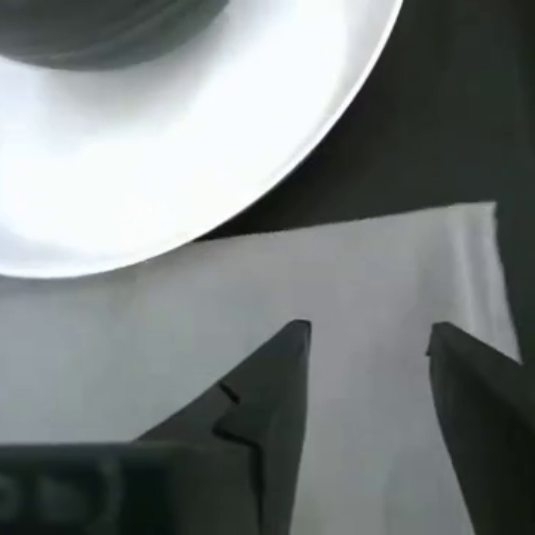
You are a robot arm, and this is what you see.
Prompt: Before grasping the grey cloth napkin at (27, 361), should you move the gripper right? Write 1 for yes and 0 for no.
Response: 0

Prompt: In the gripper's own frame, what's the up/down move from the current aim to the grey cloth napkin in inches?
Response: 2.1 down

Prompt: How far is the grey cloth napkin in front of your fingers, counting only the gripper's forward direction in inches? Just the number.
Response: 3.1

